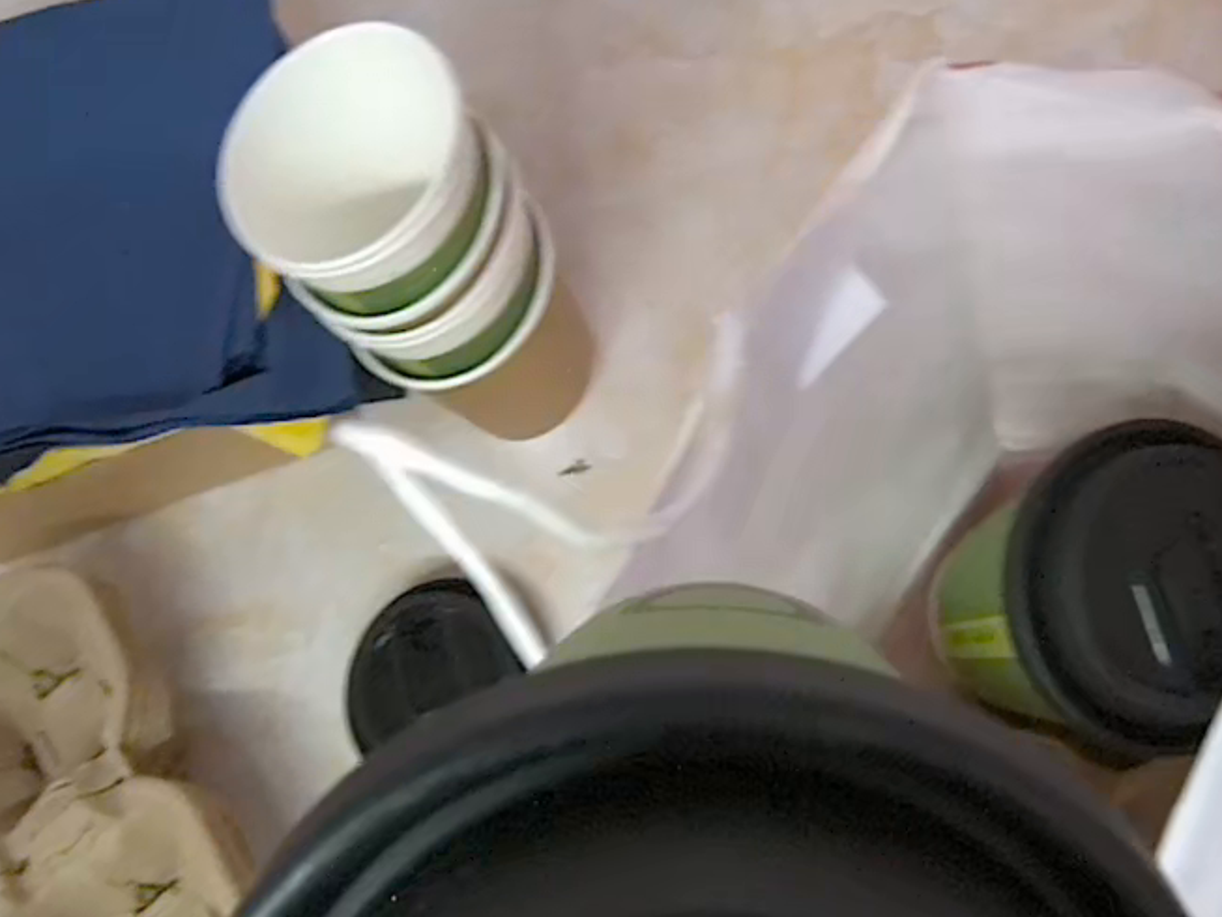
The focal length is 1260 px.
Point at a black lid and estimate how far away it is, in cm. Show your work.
Position in the image: (435, 648)
Edge pixels: (345, 694), (492, 615)
Size in pixels = √((492 − 345)² + (694 − 615)²) = 167 px
True size ≈ 6.9 cm
Depth = focal length × true size ÷ size in pixels = 1260 × 6.9 ÷ 167 = 52.1 cm
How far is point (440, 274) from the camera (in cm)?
42.7
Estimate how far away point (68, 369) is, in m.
0.588
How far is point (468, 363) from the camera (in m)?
0.473
